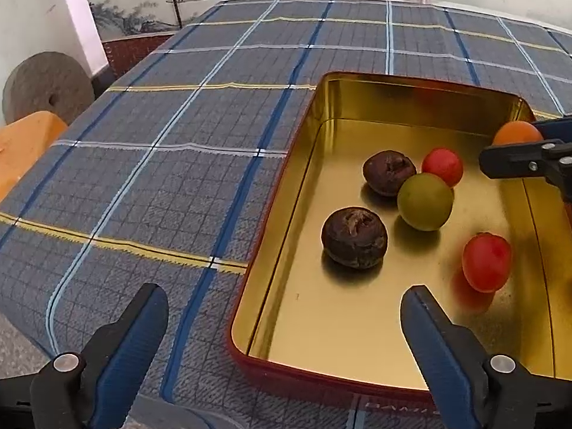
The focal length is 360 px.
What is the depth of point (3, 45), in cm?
109.0
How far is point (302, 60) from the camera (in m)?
0.415
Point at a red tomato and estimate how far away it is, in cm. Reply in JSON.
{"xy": [486, 258], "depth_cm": 17.7}
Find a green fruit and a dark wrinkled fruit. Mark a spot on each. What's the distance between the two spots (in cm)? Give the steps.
Green fruit: at (423, 199), depth ≈ 20.8 cm
Dark wrinkled fruit: at (355, 239), depth ≈ 19.8 cm
Difference in the image plane ≈ 5.0 cm
Depth difference = 20.8 − 19.8 = 1.0 cm
Distance = √(difference in the image plane² + depth difference²) = √(5.0² + 1.0²) = 5.1 cm
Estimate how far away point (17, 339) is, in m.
0.823
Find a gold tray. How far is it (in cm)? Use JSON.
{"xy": [315, 317], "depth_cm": 19.4}
